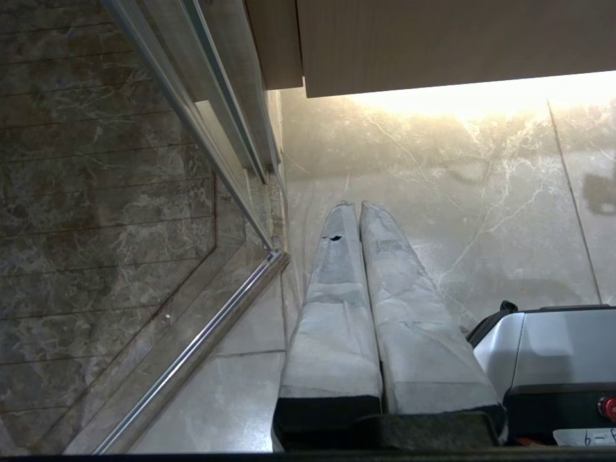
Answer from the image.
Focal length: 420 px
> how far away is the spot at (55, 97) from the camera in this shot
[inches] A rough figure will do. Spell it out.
Thirty-three inches.
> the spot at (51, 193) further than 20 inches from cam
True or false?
True.
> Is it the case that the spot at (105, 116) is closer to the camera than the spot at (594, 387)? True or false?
False.
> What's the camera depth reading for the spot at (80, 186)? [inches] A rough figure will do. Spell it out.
Thirty-one inches.
